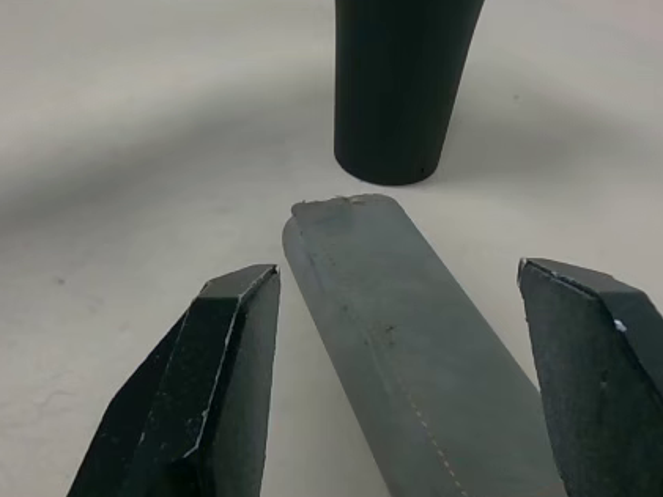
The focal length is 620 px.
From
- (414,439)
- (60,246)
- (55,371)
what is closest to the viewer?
(414,439)

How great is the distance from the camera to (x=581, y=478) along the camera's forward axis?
0.265 ft

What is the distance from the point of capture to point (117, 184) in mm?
314

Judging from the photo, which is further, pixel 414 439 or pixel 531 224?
pixel 531 224

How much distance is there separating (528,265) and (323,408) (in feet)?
0.42

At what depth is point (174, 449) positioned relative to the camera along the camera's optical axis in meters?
0.06

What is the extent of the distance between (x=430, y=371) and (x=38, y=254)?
18.0 cm

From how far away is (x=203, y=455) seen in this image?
6.2 centimetres

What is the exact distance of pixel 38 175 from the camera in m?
0.32

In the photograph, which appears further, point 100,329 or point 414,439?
point 100,329

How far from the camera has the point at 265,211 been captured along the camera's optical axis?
305 mm

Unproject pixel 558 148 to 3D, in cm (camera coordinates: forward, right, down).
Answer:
(37.6, 13.8, -6.1)

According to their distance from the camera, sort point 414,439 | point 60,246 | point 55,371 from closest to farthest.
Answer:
point 414,439 → point 55,371 → point 60,246

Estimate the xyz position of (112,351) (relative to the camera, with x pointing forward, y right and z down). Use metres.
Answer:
(0.231, -0.081, 0.038)

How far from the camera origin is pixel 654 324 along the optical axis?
0.240 ft

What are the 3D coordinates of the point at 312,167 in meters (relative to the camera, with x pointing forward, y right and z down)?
(0.339, -0.010, -0.045)

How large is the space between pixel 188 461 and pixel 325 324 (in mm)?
166

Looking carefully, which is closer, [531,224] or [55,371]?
[55,371]

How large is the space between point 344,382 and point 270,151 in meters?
0.17

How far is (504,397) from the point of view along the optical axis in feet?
0.61

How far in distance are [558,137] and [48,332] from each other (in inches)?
12.21

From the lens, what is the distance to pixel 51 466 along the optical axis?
0.19 metres
